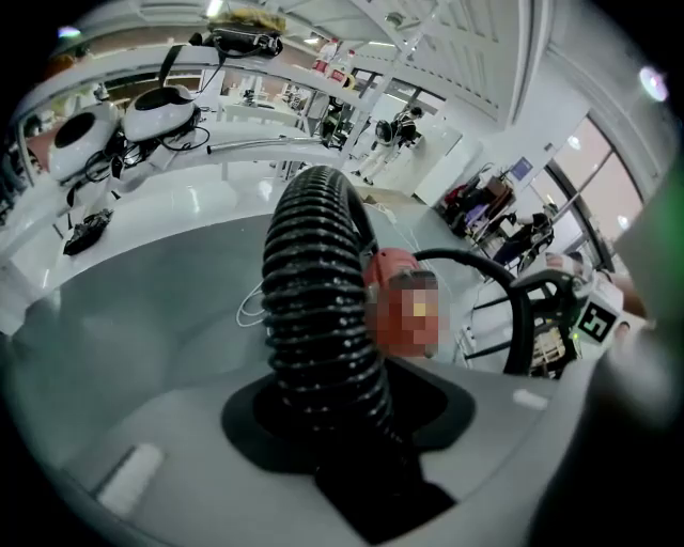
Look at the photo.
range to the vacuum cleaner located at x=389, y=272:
0.342 m
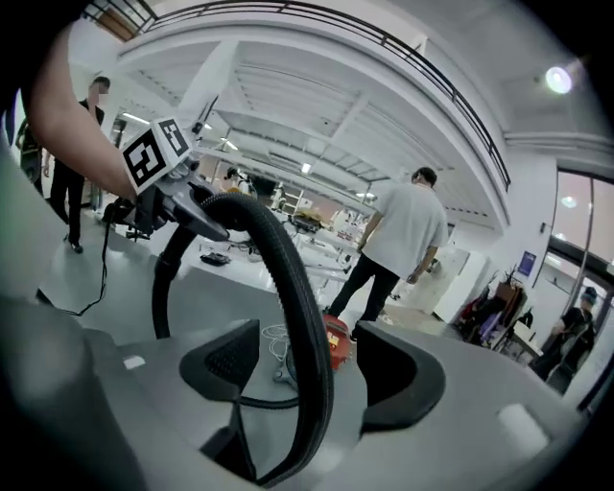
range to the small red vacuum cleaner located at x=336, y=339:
0.648 m
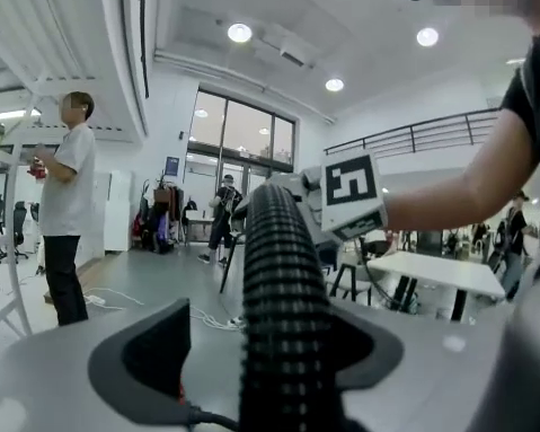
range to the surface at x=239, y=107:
4.638 m
